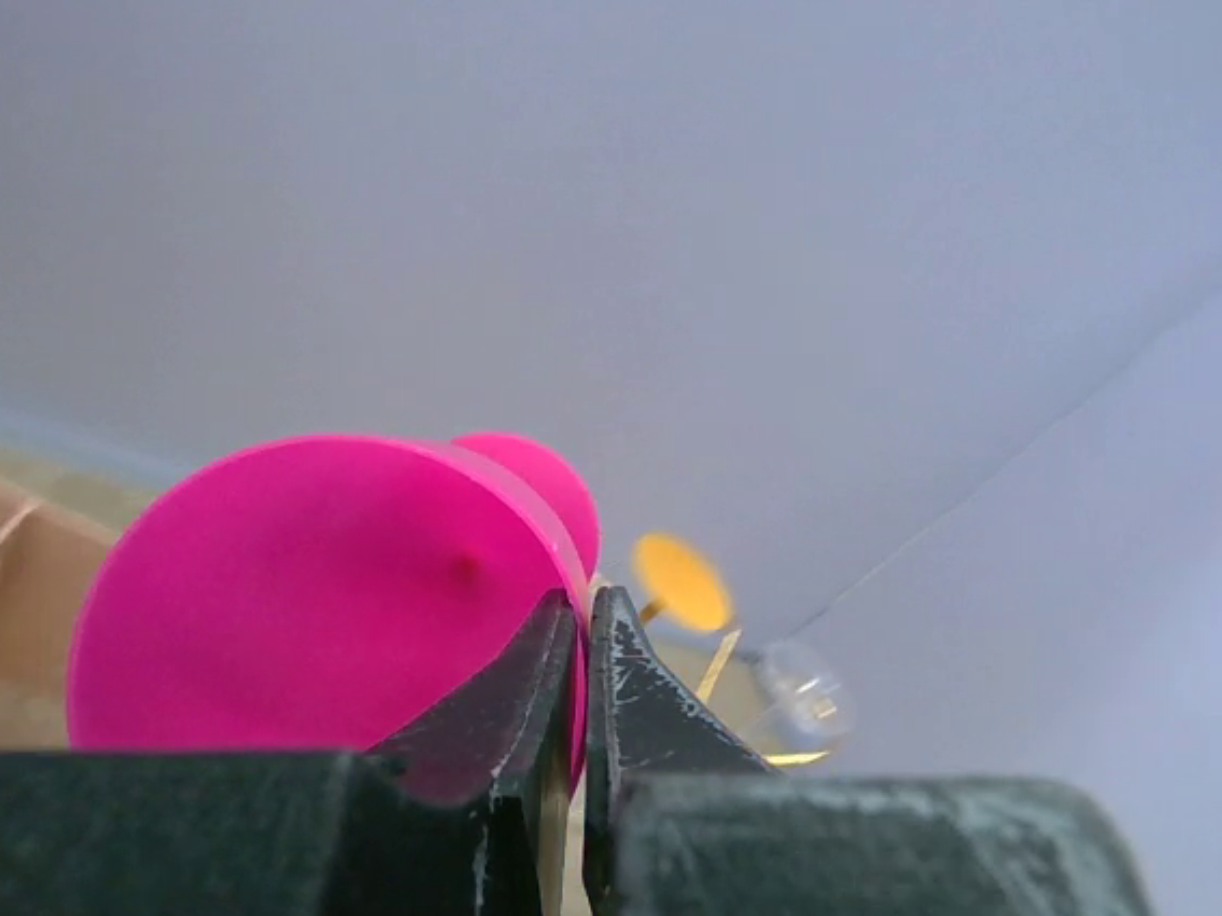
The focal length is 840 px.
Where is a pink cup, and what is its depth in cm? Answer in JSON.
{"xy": [309, 591], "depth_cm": 14.9}
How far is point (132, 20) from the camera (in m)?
0.524
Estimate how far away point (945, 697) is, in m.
0.969
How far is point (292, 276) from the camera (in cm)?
66.7
